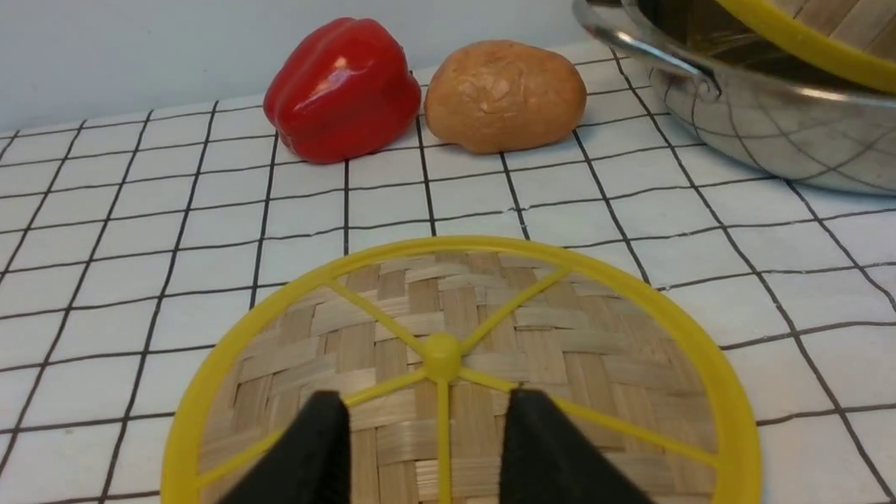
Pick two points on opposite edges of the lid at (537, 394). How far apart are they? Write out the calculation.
True span ≈ 20.5 cm
Edges: (186, 394), (742, 394)
Span in pixels = 742 - 186 = 556 px
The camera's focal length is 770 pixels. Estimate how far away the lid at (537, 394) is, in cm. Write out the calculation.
Distance = focal length · true span / span in pixels = 770 · 20.5 / 556 = 28.4 cm
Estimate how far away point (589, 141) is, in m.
0.447
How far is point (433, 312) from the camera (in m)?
0.298
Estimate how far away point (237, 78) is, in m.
0.546
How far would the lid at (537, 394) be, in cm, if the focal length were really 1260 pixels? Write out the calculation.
Distance = focal length · true span / span in pixels = 1260 · 20.5 / 556 = 46.5 cm
